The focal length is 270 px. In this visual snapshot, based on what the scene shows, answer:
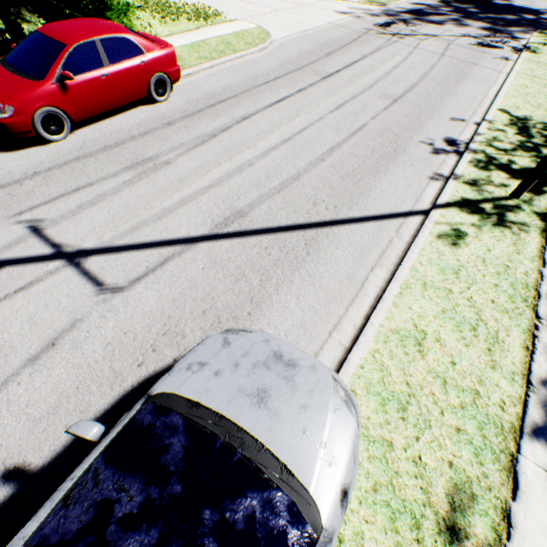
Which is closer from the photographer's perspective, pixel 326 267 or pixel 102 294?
pixel 102 294

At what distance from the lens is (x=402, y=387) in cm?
350

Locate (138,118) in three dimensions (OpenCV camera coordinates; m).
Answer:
(-3.60, -4.12, 7.27)

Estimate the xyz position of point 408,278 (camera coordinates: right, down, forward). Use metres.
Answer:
(2.25, 0.08, 4.57)

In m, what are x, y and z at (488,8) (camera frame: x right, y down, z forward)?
(16.91, -20.88, 21.52)

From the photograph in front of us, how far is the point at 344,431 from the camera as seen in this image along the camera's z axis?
7.67 feet

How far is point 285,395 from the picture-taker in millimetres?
2453

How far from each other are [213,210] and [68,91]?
4.36 m

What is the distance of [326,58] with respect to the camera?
11.2m

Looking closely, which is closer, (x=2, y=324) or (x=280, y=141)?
(x=2, y=324)

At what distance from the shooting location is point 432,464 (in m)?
3.03

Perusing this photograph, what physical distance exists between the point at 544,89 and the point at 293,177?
12.3 meters

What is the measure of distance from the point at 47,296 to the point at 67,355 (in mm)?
1081

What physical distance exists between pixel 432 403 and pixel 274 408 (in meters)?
2.28

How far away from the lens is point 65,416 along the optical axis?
123 inches

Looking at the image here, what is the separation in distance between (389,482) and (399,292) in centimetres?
255

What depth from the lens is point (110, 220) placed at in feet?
16.3

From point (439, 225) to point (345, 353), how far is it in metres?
3.49

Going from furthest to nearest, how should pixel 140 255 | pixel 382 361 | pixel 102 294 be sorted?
pixel 140 255 > pixel 102 294 > pixel 382 361

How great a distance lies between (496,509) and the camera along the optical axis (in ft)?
9.30

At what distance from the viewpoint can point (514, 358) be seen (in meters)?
3.86

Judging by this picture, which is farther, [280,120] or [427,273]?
[280,120]

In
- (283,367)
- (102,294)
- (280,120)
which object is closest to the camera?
(283,367)
